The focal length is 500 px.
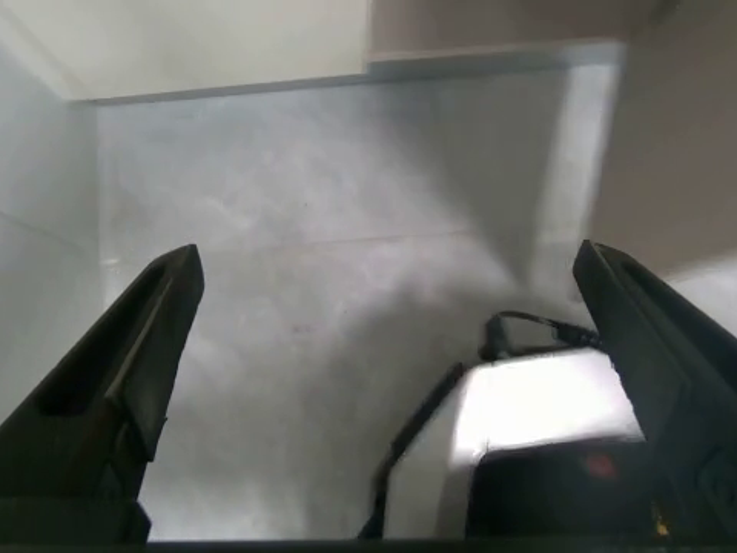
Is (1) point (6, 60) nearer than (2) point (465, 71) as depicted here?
Yes

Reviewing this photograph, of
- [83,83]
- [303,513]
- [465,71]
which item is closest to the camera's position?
[83,83]

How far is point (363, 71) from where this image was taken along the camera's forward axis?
72.6 cm

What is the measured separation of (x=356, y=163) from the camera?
0.824m

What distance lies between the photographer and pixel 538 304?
796 mm

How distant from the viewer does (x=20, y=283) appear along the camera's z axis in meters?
0.580

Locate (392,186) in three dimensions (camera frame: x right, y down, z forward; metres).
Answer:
(0.036, -0.146, 0.820)

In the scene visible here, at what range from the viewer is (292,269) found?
793 mm

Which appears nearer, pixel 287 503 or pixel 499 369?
pixel 499 369

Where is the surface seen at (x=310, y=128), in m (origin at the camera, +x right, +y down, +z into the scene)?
(-0.098, -0.244, 0.829)

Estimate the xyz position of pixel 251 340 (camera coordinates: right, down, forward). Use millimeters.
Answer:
(-184, 98, 772)

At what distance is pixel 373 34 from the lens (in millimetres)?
648

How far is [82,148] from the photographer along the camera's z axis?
728 millimetres

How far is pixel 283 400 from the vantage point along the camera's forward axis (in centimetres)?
76.0

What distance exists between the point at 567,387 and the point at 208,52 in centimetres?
58.3

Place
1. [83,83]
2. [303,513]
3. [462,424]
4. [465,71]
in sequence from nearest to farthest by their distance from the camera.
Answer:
[462,424] < [83,83] < [303,513] < [465,71]

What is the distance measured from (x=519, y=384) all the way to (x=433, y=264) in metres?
0.291

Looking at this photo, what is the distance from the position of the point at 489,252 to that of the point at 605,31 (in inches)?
13.67

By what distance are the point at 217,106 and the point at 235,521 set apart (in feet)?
2.130

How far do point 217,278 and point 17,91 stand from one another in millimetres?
349

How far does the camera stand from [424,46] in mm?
688

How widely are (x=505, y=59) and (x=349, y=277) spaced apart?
0.405 m

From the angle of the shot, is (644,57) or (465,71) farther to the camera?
(465,71)
